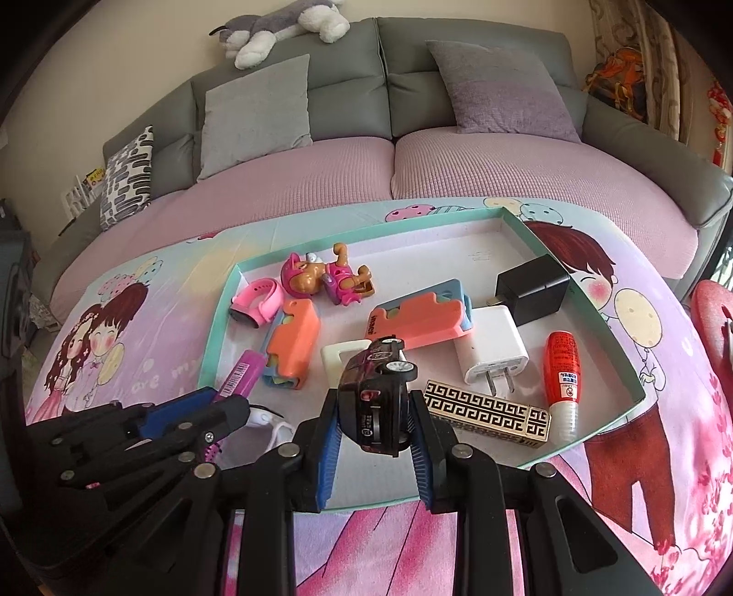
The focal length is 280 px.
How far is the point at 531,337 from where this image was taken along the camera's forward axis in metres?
0.184

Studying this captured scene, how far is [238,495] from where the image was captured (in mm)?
64

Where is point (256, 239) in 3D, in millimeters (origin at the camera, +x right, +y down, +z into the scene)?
(-154, -113, 343)

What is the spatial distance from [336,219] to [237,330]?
189mm

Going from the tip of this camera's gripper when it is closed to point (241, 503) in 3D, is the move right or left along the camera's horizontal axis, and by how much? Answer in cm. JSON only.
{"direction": "left", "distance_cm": 3.9}

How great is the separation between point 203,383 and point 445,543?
0.190m

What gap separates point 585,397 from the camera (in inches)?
5.72

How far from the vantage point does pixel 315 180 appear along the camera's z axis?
477 mm

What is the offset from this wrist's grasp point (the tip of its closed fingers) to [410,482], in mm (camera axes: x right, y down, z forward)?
(21, 53, 11)

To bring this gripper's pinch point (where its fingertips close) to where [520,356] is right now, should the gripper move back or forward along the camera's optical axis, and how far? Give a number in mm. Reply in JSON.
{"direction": "forward", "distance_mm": 22}

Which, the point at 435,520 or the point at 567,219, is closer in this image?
the point at 435,520

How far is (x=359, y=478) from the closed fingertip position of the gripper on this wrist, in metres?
0.056

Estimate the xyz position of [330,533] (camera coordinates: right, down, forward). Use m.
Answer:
(-0.023, 0.119, 0.127)

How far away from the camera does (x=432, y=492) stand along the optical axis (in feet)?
0.226

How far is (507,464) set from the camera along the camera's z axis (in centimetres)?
13.5

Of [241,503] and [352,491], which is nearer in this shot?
[241,503]

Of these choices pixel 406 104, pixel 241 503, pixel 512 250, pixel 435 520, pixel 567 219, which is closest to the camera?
pixel 241 503

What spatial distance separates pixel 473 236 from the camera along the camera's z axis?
0.270m

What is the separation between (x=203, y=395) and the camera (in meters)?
0.140

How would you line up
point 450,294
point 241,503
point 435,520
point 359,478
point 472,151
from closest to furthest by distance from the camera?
point 241,503
point 435,520
point 359,478
point 450,294
point 472,151

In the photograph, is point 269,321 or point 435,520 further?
point 269,321

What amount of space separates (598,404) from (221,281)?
1.255 feet

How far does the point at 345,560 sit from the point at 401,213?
1.115 ft

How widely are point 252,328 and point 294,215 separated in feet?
0.682

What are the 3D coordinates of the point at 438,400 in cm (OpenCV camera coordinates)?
(3.8, 4.4, 15.4)

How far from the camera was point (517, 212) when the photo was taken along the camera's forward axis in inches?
11.46

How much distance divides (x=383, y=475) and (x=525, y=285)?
0.151 metres
